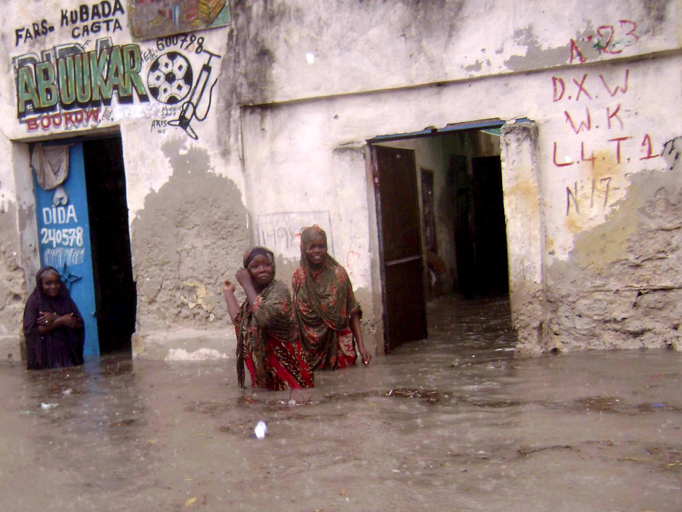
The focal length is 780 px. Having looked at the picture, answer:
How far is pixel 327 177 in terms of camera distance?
7.03 meters

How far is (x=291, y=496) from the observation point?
3357 mm

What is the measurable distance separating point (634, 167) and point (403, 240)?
7.67 ft

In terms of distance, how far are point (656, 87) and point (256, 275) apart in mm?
3345

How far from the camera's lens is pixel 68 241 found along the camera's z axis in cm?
838

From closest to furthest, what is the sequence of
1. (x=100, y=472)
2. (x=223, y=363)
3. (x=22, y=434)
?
1. (x=100, y=472)
2. (x=22, y=434)
3. (x=223, y=363)

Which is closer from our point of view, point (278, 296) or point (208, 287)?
point (278, 296)

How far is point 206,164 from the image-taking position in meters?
7.34

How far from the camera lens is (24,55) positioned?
26.1 feet

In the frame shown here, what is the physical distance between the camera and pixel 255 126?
7249mm

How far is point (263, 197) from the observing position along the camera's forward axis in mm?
7242

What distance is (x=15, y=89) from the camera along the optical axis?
26.3 ft

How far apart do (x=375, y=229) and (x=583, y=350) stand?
2.06 meters

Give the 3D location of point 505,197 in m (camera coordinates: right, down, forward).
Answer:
(1.35, -0.48, 6.41)

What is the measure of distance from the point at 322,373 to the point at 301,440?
7.06 feet

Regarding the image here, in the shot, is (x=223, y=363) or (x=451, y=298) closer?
(x=223, y=363)

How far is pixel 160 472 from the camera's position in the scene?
3815mm

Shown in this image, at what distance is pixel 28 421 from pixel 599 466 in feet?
12.1

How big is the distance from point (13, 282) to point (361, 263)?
3.81 metres

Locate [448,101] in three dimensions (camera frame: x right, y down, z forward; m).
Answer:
(0.90, -1.29, 6.55)

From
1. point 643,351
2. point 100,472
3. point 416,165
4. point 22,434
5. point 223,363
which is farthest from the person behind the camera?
point 416,165

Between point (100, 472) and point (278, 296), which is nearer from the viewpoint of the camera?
point (100, 472)

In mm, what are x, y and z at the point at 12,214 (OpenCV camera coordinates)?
(-3430, -437, 8103)
